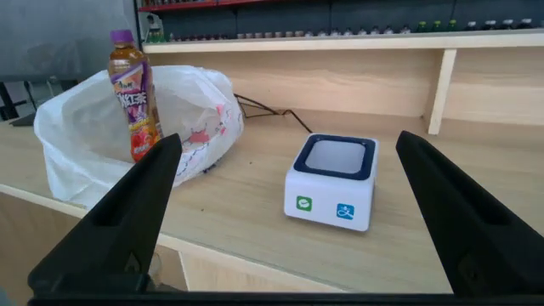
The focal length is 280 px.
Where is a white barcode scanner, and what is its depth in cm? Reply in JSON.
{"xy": [334, 184], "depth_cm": 28.7}
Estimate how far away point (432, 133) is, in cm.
51.8
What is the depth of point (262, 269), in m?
0.274
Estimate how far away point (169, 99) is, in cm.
58.0
